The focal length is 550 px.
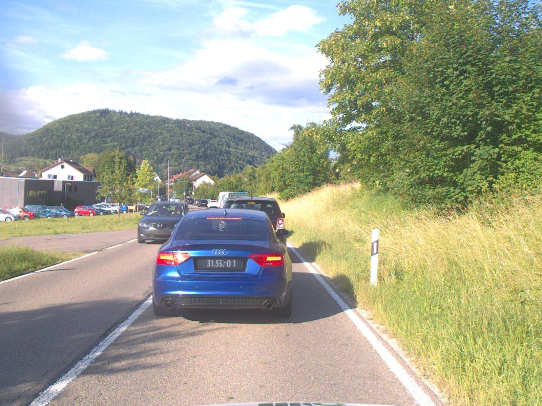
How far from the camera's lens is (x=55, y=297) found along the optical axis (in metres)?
8.51

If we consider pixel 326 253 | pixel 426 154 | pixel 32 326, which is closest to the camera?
pixel 32 326

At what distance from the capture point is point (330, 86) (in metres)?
26.5

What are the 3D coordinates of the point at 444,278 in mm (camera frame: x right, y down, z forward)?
(2960, 1230, 9317)

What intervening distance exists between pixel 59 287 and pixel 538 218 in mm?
9069

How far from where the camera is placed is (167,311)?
6.72 m

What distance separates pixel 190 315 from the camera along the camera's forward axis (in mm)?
6910

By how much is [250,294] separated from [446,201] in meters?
12.1

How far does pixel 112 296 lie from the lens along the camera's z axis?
28.3 feet

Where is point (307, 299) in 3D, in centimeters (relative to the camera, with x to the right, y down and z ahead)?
(57, 145, 866)

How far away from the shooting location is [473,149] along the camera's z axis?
711 inches

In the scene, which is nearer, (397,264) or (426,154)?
(397,264)

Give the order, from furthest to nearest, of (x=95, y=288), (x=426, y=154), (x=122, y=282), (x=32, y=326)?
(x=426, y=154)
(x=122, y=282)
(x=95, y=288)
(x=32, y=326)

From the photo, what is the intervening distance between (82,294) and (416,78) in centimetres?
1329

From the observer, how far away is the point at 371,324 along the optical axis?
274 inches

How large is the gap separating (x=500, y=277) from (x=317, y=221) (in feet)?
69.3

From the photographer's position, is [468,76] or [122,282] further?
[468,76]

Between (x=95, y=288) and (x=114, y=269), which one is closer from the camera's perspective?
(x=95, y=288)

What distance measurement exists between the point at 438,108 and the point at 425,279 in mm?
9739

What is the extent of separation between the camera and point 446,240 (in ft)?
37.5

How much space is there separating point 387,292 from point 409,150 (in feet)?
43.5

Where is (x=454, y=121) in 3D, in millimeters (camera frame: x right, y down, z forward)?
(5611, -2379, 16726)

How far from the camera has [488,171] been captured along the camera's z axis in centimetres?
1622
